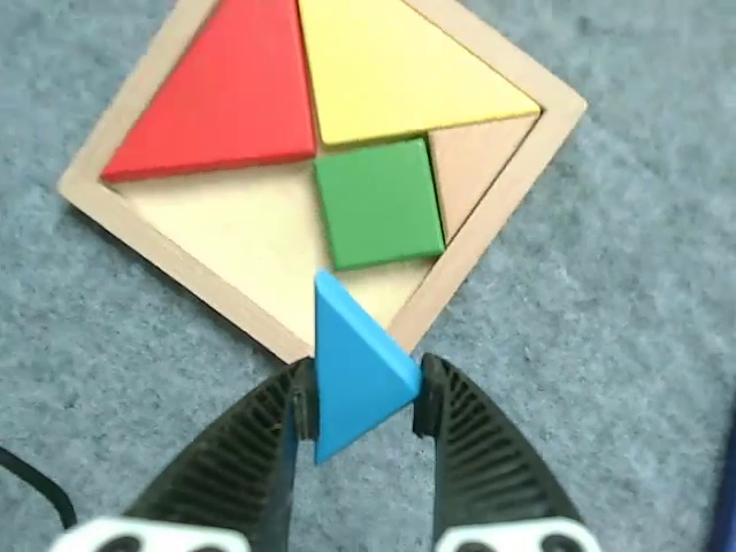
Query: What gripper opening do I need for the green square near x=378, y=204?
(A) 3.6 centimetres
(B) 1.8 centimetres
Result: A
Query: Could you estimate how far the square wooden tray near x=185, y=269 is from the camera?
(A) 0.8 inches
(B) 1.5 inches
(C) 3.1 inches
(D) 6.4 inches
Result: D
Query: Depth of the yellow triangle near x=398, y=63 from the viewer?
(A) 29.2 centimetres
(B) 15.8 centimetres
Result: B
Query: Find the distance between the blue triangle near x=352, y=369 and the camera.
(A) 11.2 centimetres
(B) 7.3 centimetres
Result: A
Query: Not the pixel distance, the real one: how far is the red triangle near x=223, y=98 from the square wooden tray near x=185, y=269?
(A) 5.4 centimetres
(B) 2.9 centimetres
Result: A
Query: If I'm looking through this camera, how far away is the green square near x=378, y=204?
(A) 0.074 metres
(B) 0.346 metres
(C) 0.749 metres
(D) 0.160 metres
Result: D
